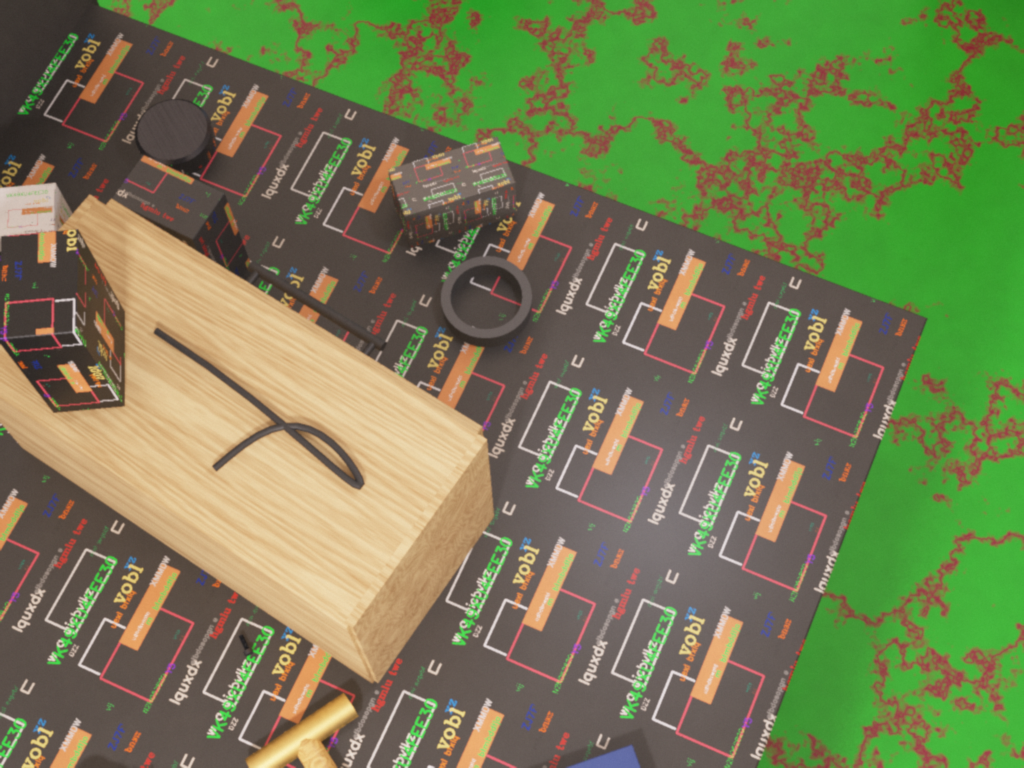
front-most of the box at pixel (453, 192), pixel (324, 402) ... Pixel (324, 402)
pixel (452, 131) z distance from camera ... 2.6m
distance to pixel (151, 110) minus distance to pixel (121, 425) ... 0.3m
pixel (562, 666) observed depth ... 1.5m
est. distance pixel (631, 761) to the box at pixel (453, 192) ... 0.6m
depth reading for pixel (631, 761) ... 1.5m
